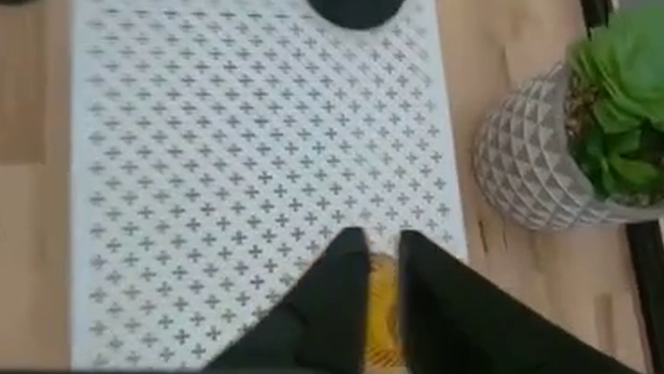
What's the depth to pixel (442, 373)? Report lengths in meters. 0.075 m
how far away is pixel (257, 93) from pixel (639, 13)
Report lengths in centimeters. 26.9 cm
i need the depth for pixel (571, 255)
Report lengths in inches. 20.8 in
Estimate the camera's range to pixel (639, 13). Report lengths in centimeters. 39.5 cm
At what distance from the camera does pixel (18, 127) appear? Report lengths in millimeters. 426 mm
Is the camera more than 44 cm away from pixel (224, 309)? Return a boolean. false
